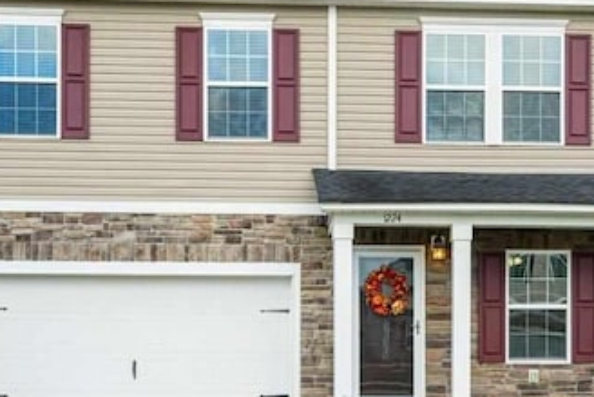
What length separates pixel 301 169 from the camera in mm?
13729

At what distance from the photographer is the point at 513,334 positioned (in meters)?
13.8

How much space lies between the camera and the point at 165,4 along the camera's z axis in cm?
1371

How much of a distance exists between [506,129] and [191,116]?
409 centimetres

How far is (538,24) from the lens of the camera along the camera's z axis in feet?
45.5

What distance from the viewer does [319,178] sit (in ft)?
44.0

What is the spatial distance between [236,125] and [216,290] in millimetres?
2126

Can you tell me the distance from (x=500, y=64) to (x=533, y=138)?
1.06 metres

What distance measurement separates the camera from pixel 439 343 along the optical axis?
1375cm

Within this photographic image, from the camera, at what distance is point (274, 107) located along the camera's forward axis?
1371 centimetres

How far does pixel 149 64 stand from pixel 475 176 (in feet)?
14.5

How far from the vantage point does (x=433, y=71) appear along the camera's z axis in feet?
45.6

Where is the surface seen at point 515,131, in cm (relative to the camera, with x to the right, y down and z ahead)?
(286, -88, 1391)

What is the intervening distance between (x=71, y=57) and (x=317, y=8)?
126 inches

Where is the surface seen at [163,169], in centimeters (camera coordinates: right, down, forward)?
(-169, -37, 1368)

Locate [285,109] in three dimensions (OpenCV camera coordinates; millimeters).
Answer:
(-149, -1138, 13710)

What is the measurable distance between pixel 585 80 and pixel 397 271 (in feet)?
11.6

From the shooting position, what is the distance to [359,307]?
1389 cm
